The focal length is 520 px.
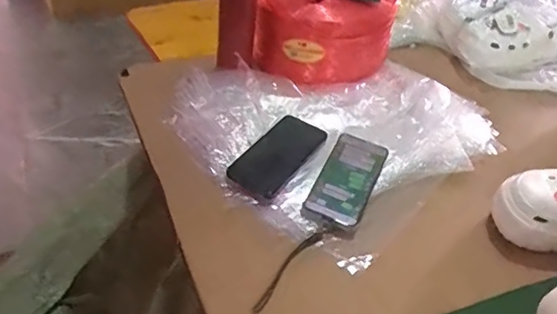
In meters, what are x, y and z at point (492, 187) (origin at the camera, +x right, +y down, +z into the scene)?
(0.312, 0.045, 0.756)

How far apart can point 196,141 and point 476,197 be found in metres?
0.404

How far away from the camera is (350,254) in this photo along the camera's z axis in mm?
640

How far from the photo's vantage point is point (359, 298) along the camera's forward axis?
24.60 inches

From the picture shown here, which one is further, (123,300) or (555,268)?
(123,300)

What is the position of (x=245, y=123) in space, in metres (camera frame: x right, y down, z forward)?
(-0.049, -0.049, 0.758)

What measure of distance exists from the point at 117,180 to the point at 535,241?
57.4 cm

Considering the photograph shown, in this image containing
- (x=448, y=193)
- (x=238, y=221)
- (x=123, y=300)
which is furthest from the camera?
(x=123, y=300)

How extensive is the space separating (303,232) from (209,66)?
0.377 metres

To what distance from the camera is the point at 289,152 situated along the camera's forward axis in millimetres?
749

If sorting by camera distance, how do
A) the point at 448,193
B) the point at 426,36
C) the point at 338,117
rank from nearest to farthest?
the point at 448,193 < the point at 338,117 < the point at 426,36

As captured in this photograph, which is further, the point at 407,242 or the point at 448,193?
the point at 448,193

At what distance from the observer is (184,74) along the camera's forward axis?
0.850 m

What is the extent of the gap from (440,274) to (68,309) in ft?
1.749

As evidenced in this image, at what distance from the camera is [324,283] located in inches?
24.19

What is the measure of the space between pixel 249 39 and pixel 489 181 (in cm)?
45.3

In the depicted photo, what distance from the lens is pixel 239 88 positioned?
798 millimetres

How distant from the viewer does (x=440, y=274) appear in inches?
25.72

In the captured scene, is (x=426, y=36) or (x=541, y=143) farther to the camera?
(x=426, y=36)

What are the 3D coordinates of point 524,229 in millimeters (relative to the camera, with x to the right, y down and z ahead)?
(312, 92, 655)

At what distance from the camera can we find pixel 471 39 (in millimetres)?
1003

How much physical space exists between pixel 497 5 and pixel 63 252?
93.1cm

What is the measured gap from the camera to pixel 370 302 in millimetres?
628
